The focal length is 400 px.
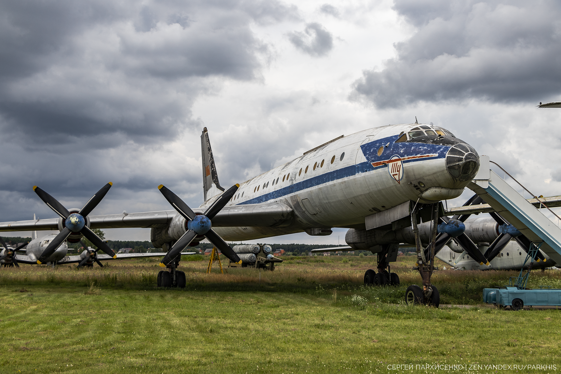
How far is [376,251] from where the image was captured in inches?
755

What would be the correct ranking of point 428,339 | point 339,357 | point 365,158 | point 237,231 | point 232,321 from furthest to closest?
point 237,231 > point 365,158 > point 232,321 > point 428,339 > point 339,357

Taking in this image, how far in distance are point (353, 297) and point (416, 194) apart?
402cm

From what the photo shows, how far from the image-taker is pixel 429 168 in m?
11.4

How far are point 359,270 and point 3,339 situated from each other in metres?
34.1

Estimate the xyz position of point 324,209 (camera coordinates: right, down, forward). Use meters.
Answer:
(1.70, 0.85, 15.42)

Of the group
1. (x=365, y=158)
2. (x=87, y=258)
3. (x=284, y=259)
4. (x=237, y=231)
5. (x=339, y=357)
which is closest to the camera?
(x=339, y=357)

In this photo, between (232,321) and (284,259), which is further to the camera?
(284,259)

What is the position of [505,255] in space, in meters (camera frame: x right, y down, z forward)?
(17.34, 5.28, 30.89)

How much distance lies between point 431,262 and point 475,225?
20.6 metres

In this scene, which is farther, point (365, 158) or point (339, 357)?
point (365, 158)

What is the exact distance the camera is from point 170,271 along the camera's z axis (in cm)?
1827

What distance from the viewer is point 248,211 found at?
55.6ft

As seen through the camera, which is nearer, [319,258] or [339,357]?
[339,357]

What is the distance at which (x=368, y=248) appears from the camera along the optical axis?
1958 cm

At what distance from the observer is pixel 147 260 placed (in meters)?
67.9

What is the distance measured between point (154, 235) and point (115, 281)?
2.95 metres

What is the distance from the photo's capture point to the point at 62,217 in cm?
1722

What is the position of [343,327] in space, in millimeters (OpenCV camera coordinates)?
(1470, 3285, 9375)

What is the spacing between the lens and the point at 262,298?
583 inches

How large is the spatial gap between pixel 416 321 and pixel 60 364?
7.89 m

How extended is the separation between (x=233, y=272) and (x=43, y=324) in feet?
73.9

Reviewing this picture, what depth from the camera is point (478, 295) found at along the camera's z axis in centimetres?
1553
